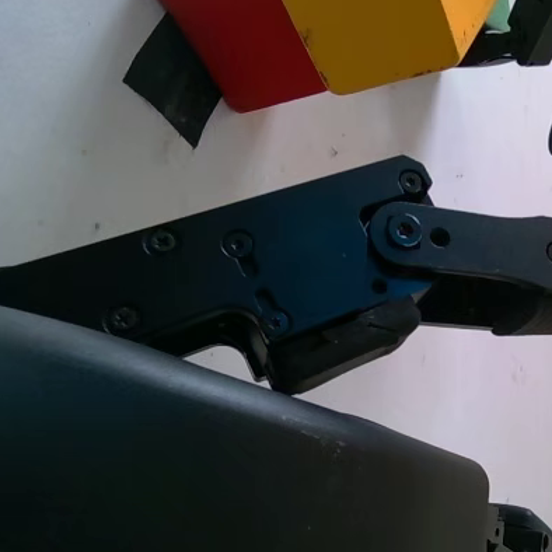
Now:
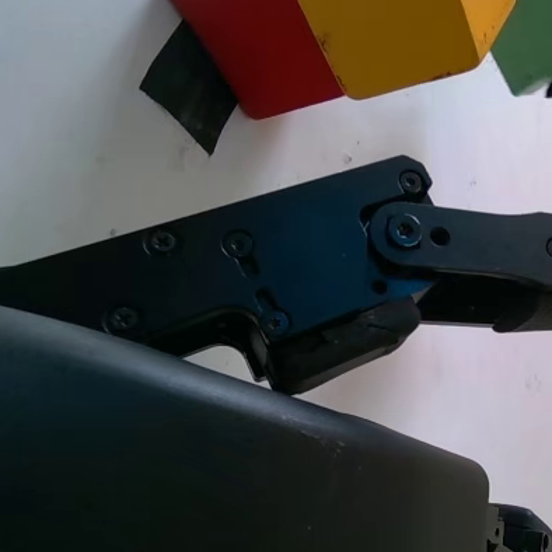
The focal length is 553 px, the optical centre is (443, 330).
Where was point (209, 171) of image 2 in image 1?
[194, 164]
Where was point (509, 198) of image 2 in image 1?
[496, 191]
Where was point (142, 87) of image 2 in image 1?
[125, 80]
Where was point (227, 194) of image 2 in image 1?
[212, 187]
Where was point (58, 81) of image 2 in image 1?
[40, 75]
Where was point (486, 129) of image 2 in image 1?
[473, 122]
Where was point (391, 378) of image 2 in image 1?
[377, 370]
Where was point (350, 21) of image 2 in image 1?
[333, 18]
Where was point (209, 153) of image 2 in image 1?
[193, 146]
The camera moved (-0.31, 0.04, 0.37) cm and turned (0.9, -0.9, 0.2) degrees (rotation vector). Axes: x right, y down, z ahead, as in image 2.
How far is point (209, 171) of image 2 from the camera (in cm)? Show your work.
Match in image 1: (194, 164)
Lens distortion: small
Corrected for the turn = (194, 164) rotated by (-0.9, 0.9, -0.2) degrees = (205, 175)
Shift in x = 205 - 209 = -4 px, too small to triangulate
Depth by eye ≈ 17.9 cm
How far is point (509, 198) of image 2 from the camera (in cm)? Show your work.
Match in image 1: (496, 191)
Lens distortion: small
Corrected for the turn = (496, 191) rotated by (-0.9, 0.9, -0.2) degrees = (504, 200)
Shift in x = 504 - 509 = -5 px, too small to triangulate
Depth by eye ≈ 39.6 cm
